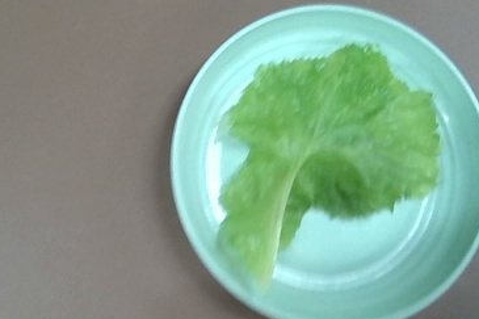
[request] Which half of the photo could be discarded by mistake without losing the crinkled green lettuce, left or right?
[A] right
[B] left
[reply] B
[request] If the photo were mistakenly rotated 180 degrees and then flipped left-to-right, which side of centre would the crinkled green lettuce be on, left or right?
[A] left
[B] right
[reply] B
